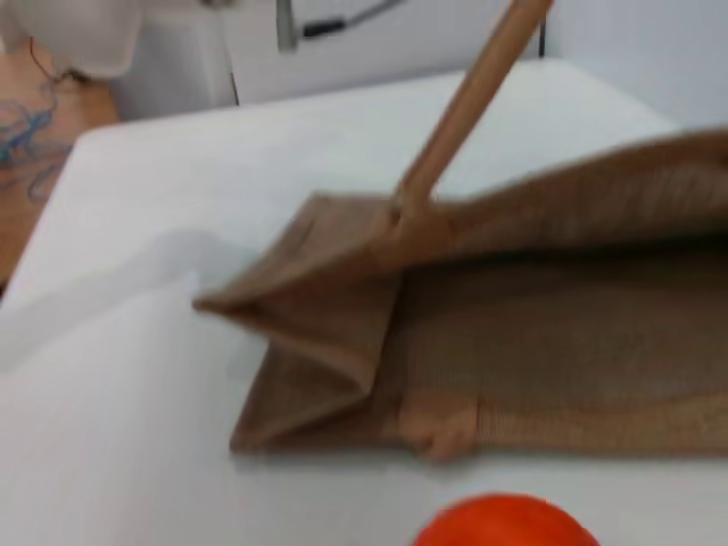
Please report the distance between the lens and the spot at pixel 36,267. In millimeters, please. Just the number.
525
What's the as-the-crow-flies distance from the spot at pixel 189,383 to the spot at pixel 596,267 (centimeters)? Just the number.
26.0
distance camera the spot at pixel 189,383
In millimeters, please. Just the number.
390
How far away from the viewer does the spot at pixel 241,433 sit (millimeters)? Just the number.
341
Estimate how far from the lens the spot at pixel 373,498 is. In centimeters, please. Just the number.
30.9
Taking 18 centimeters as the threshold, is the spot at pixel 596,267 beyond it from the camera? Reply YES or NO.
YES
